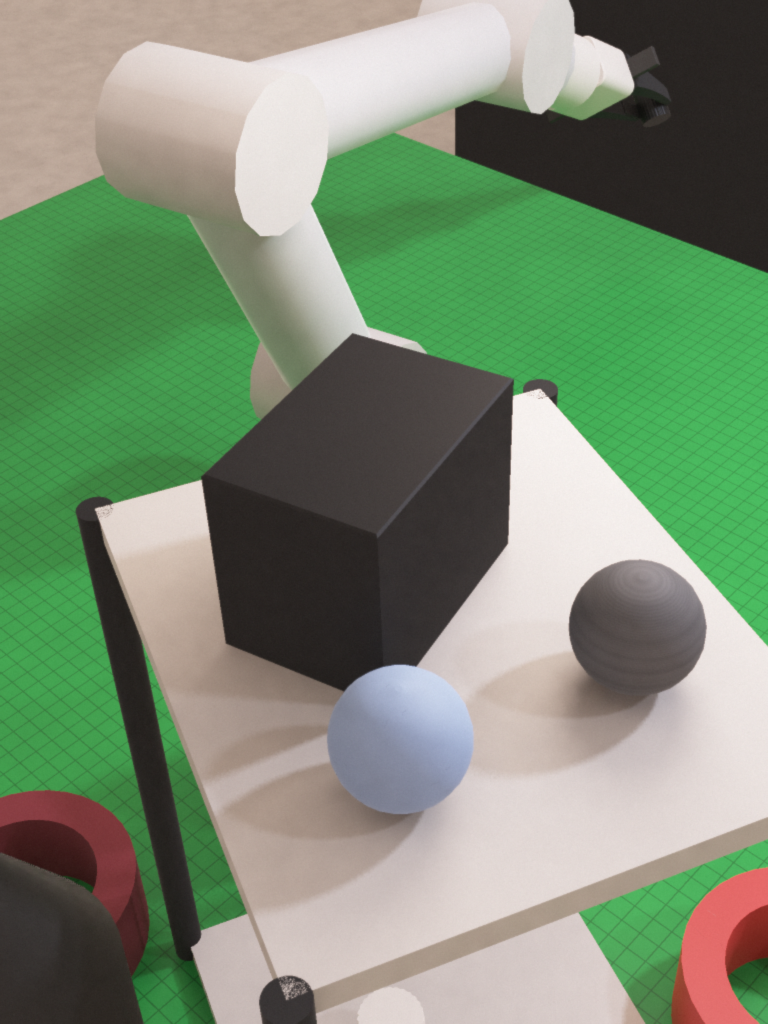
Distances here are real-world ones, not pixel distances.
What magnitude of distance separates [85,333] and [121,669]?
0.65m

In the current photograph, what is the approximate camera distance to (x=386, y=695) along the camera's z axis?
39.0 cm

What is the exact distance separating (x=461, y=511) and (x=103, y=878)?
0.34 m

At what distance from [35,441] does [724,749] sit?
742 millimetres

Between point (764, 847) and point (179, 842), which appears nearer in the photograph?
point (179, 842)

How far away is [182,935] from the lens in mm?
693

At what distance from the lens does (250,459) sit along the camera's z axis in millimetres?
425

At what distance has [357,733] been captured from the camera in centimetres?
38.8

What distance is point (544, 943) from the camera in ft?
2.28

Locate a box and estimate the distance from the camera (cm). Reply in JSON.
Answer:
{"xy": [361, 510], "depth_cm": 40.4}

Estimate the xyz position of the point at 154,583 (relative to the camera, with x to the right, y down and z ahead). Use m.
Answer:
(-0.081, 0.025, 0.492)

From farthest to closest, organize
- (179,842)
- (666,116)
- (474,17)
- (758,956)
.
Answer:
1. (666,116)
2. (474,17)
3. (758,956)
4. (179,842)

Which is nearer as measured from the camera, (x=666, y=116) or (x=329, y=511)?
(x=329, y=511)

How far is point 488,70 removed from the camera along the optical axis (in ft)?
2.99

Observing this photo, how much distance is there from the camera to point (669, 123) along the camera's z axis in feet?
7.70

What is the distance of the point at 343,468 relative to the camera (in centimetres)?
42.0

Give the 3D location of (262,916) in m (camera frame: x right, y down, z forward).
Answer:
(-0.034, 0.112, 0.385)

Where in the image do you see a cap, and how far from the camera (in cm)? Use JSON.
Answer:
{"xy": [651, 111], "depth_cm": 121.7}

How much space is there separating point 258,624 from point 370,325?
0.74 meters
